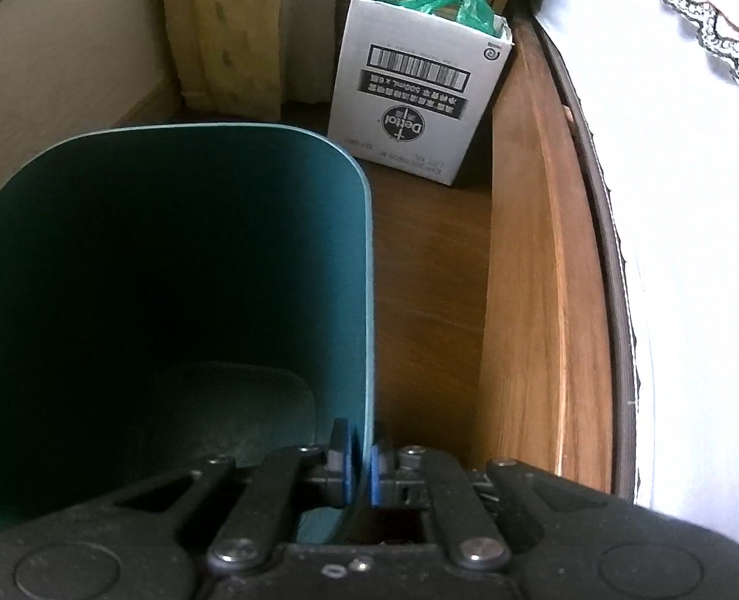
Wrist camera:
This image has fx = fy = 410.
- pixel <390, 32> camera range: 0.447 metres.
- pixel <288, 96> camera distance: 0.650 metres.
- sensor-to-pixel <487, 241> distance: 0.579 metres.
- depth reading for pixel <565, 86>: 0.366 metres.
- more distant: pixel <285, 1> or pixel <541, 352>: Pixel <285, 1>.
- pixel <195, 92> distance from viewpoint: 0.575 metres.
